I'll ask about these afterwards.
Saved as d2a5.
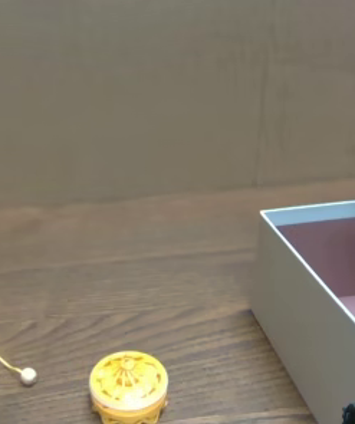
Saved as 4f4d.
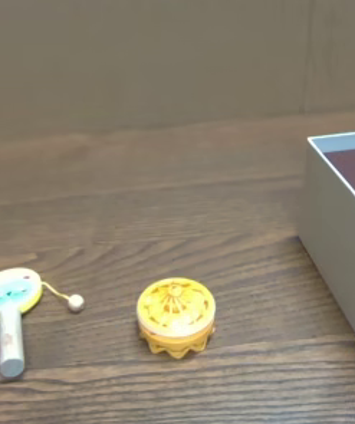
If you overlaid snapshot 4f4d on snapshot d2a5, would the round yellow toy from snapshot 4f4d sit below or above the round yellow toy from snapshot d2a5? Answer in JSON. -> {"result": "above"}
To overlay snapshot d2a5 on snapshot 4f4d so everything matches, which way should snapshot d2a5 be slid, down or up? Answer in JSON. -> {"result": "up"}
